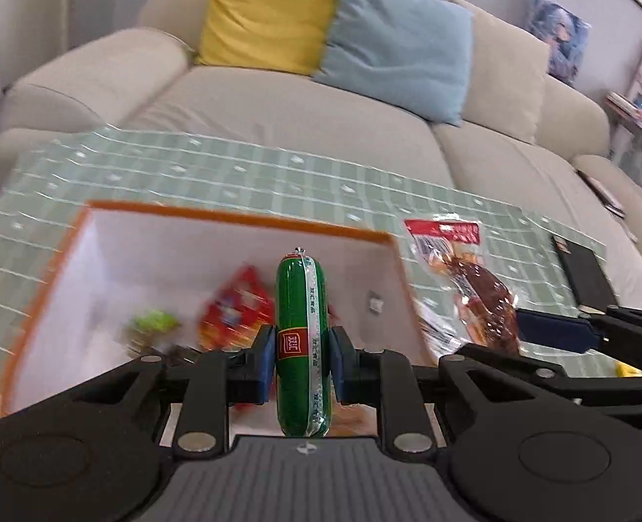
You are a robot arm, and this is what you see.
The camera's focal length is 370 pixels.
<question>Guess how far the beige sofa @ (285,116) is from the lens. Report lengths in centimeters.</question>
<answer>Around 75.6 cm.</answer>
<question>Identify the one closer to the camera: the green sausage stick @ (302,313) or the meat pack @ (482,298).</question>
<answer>It looks like the green sausage stick is nearer.</answer>
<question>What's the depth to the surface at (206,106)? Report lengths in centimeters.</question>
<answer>Close to 72.0 cm.</answer>
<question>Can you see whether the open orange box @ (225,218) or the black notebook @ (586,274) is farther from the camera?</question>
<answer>The black notebook is the farther one.</answer>
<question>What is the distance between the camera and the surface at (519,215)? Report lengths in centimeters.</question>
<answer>Close to 70.8 cm.</answer>
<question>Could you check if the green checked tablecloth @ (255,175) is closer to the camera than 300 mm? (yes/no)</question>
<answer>No.</answer>
